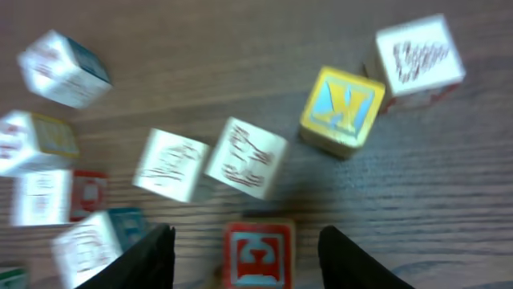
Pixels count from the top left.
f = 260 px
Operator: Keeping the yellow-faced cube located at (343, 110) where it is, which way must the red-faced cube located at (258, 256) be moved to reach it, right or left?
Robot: right
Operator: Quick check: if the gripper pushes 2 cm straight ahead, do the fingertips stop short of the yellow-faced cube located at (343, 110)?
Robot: Yes.
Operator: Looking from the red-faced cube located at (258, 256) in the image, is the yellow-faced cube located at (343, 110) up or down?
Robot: up
